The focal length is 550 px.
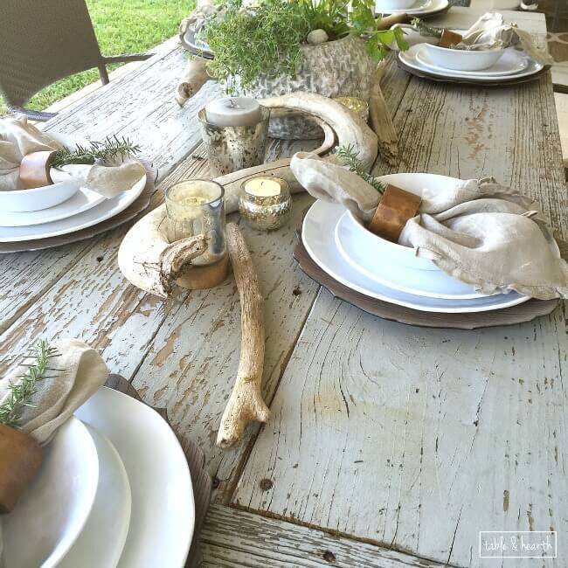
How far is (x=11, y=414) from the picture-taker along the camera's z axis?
44 centimetres

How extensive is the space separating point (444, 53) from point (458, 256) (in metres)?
0.90

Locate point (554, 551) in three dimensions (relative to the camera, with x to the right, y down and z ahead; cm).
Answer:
(22, 22, 45)

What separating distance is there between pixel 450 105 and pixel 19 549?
120 centimetres

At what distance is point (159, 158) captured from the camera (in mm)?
1035

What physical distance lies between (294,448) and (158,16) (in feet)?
16.0

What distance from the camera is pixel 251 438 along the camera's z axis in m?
0.54

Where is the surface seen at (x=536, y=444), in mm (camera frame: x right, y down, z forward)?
(246, 156, 530)

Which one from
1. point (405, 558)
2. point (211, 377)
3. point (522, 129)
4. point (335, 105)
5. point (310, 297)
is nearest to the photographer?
point (405, 558)

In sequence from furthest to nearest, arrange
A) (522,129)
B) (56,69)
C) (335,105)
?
(56,69) → (522,129) → (335,105)

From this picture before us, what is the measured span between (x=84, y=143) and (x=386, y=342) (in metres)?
0.61

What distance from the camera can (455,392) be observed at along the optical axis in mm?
581

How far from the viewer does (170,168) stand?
3.28 ft

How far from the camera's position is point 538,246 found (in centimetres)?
64

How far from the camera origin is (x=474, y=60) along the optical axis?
1.30 meters

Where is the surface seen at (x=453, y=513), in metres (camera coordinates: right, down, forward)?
(0.15, 0.20, 0.47)

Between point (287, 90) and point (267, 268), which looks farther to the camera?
point (287, 90)

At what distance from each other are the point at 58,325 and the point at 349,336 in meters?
0.36

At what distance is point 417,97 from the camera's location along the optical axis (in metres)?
1.31

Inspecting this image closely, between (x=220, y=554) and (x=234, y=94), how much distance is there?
85 centimetres

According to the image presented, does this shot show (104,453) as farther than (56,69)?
No

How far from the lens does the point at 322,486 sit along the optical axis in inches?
19.4
